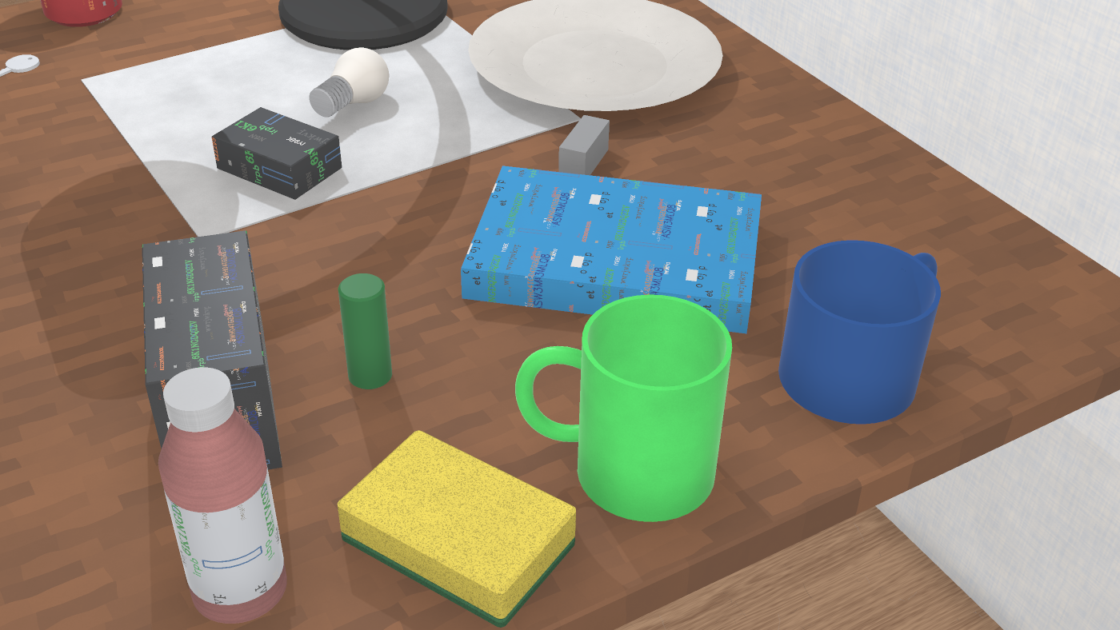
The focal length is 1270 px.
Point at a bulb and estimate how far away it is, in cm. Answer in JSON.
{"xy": [351, 81], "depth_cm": 103.2}
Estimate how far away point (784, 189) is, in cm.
97.8
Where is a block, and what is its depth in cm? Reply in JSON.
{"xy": [584, 146], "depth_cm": 97.1}
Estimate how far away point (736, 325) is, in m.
0.838
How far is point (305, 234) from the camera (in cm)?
92.1
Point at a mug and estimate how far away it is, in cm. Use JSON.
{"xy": [853, 352], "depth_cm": 74.1}
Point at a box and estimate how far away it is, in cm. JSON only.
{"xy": [207, 326], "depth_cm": 71.3}
